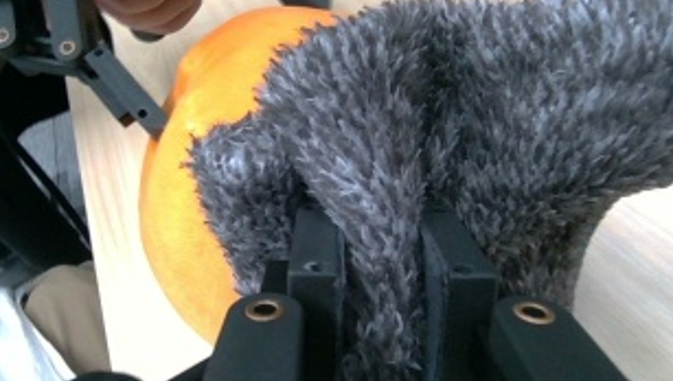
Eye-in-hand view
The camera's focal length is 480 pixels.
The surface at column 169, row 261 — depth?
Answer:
14 centimeters
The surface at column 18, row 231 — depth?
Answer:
46 centimeters
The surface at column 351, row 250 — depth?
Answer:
8 centimeters
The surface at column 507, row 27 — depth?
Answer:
8 centimeters
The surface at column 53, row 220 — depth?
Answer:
48 centimeters
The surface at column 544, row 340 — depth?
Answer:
6 centimeters
